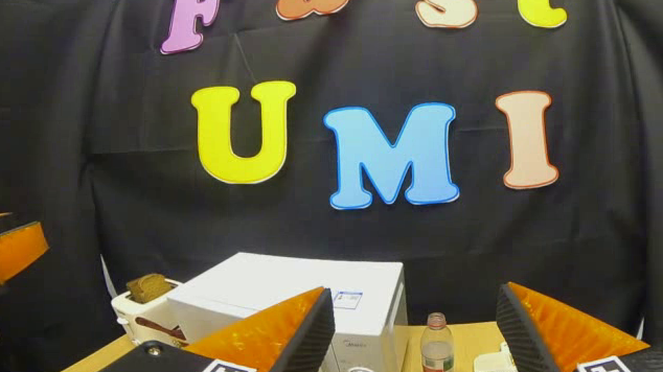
Checking the point at <138, 75> against the point at <177, 327>, the farther from the camera turns out to be the point at <138, 75>.
A string stretched from the point at <457, 165> to the point at <138, 75> would measure 108.5 centimetres.
The photo places the point at <458, 319> at a depth of 87.1 centimetres.
Taking depth into account, the point at <288, 205> and the point at <279, 122> are 25.8 centimetres apart.
The camera is separated from the point at <288, 205> by 93.6 centimetres.
Relative to the camera, the point at <279, 122> sits at a depth of 90.9 centimetres.
From where the picture was taken, the point at <457, 165> is about 83.3 centimetres away.
